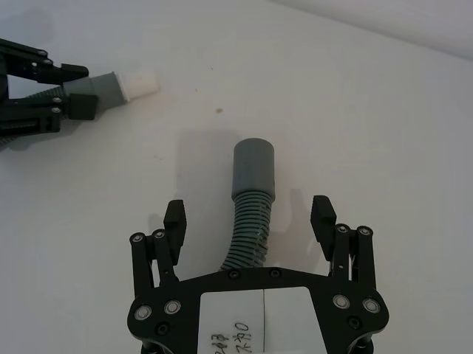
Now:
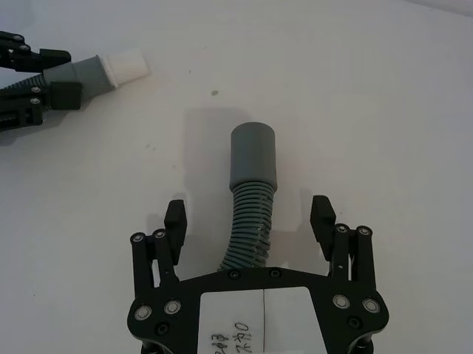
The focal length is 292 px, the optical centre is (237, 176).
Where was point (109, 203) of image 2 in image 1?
[115, 208]
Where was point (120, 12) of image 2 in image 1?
[134, 34]
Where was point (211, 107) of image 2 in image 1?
[215, 123]
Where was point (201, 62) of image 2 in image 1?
[207, 82]
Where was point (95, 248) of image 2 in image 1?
[101, 249]
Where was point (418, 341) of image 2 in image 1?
[399, 345]
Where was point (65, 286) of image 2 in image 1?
[70, 284]
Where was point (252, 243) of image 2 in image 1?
[252, 246]
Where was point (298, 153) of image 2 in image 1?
[294, 169]
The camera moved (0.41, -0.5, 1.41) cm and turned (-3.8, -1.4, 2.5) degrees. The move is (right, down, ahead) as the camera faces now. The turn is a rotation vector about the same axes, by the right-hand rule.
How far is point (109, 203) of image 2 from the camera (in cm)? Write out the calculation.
Match in image 1: (115, 208)
Lens distortion: small
Without the rotation = (115, 208) rotated by (3.8, 1.4, -2.5) degrees = (125, 193)
Parallax in x = 125 - 109 = 16 px
Pixels from centre = 125 - 237 = -112 px
Depth = (focal length · move right - pixels from centre · move ahead) / parallax = (292 · 0.41 - (-112) · 1.41) / 16 = (119.72 - (-157.92)) / 16 = 277.64 / 16 = 17.4 cm
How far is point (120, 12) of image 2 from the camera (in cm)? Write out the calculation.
Match in image 1: (134, 34)
Lens distortion: small
Without the rotation = (134, 34) rotated by (3.8, 1.4, -2.5) degrees = (132, 15)
Parallax in x = 132 - 120 = 12 px
Pixels from centre = 132 - 237 = -105 px
Depth = (focal length · move right - pixels from centre · move ahead) / parallax = (292 · 0.41 - (-105) · 1.41) / 12 = (119.72 - (-148.05)) / 12 = 267.77 / 12 = 22.3 cm
